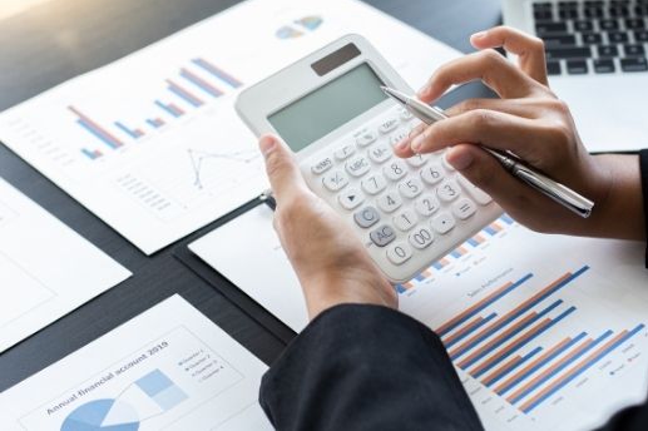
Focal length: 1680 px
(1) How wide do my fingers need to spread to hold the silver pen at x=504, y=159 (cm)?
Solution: About 0.8 cm across.
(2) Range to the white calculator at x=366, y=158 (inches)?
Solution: I'd say 40.2 in.
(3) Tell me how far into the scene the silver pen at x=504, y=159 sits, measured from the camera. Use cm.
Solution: It's roughly 98.2 cm from the lens.
